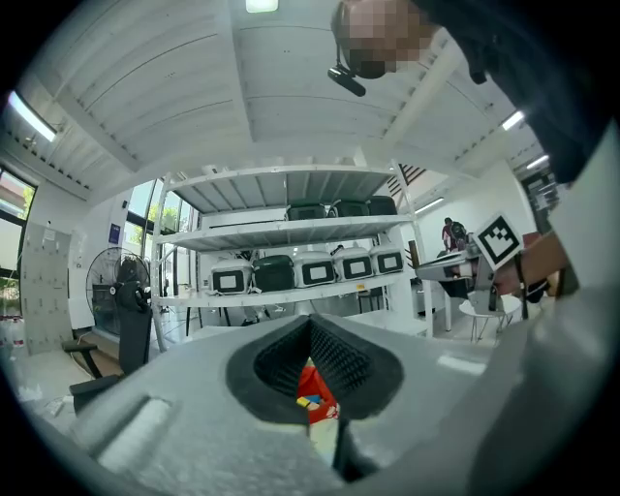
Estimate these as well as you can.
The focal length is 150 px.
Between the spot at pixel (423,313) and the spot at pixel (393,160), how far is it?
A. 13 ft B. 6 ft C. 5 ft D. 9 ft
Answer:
B.
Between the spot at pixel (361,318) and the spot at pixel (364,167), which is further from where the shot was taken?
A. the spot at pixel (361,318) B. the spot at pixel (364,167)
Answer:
A.
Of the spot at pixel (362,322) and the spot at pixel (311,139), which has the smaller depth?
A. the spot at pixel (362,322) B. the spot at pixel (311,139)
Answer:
A.
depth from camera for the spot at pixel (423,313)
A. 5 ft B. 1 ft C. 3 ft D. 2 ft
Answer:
A.
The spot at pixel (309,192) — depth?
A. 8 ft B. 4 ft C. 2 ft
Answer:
B.
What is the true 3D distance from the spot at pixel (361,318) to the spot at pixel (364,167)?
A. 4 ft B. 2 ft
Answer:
A.
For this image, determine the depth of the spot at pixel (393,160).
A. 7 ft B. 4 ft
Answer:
B.
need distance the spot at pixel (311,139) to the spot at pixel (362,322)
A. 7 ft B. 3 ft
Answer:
A.
